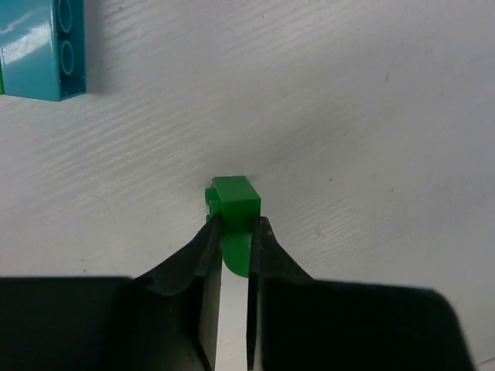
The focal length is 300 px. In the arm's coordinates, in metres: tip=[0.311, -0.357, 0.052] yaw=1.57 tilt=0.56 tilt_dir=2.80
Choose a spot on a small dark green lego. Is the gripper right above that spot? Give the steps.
Small dark green lego: pixel (233, 202)
Going straight down, the gripper lands at: (233, 224)
Gap right in the picture ≈ 0.000 m
Gap up in the picture ≈ 0.014 m
Picture right, in the arm's axes = (cos(yaw), sin(yaw)) = (cos(1.57), sin(1.57)) = (0.001, 1.000)
Picture up, in the arm's axes = (-sin(yaw), cos(yaw)) = (-1.000, 0.001)
Move = gap right * picture right + gap up * picture up = 0.000 * (0.001, 1.000) + 0.014 * (-1.000, 0.001) = (-0.014, 0.000) m
New position = tip + move = (0.311, -0.357) + (-0.014, 0.000) = (0.297, -0.357) m
Length of the move = sqrt((-0.014)^2 + 0.000^2) = 0.014 m
Lined up (within 0.02 m)? 0.014 < 0.02, so yes
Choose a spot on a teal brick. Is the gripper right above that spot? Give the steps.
Teal brick: pixel (42, 46)
Going straight down, the gripper lands at: (233, 224)
Gap right in the picture ≈ -0.068 m
Gap up in the picture ≈ 0.079 m
Picture right, in the arm's axes = (cos(yaw), sin(yaw)) = (cos(1.57), sin(1.57)) = (0.001, 1.000)
Picture up, in the arm's axes = (-sin(yaw), cos(yaw)) = (-1.000, 0.001)
Move = gap right * picture right + gap up * picture up = -0.068 * (0.001, 1.000) + 0.079 * (-1.000, 0.001) = (-0.079, -0.068) m
New position = tip + move = (0.311, -0.357) + (-0.079, -0.068) = (0.232, -0.425) m
Length of the move = sqrt((-0.079)^2 + (-0.068)^2) = 0.104 m
Lined up (within 0.02 m)? 0.104 >= 0.02, so no
